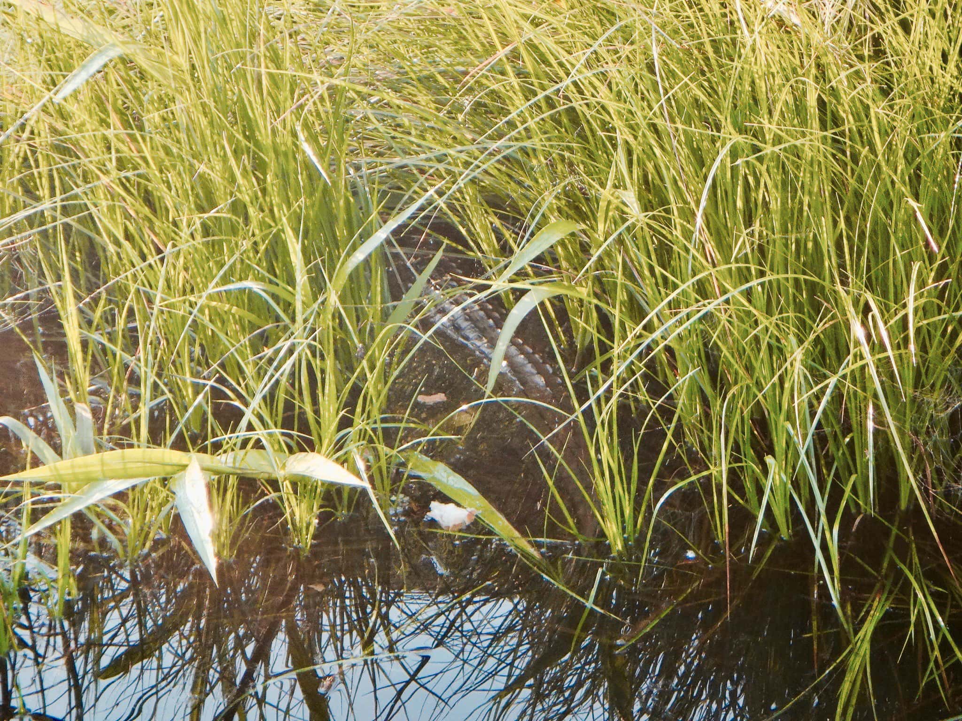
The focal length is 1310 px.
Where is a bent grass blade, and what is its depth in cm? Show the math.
Pixel: (469, 499)
Endpoints: (405, 453), (542, 557)
Span in pixels = √((542 - 405)² + (557 - 453)²) = 172 px
True span ≈ 20.2 cm
Depth = focal length × true span / span in pixels = 1310 × 20.2 / 172 = 153.8 cm
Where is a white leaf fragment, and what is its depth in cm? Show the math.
Pixel: (196, 512)
Endpoints: (190, 458), (214, 583)
Span in pixels = √((214 - 190)² + (583 - 458)²) = 127 px
True span ≈ 13.2 cm
Depth = focal length × true span / span in pixels = 1310 × 13.2 / 127 = 136.2 cm
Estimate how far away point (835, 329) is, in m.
1.627
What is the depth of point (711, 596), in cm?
145.7
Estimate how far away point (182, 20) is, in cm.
169.8
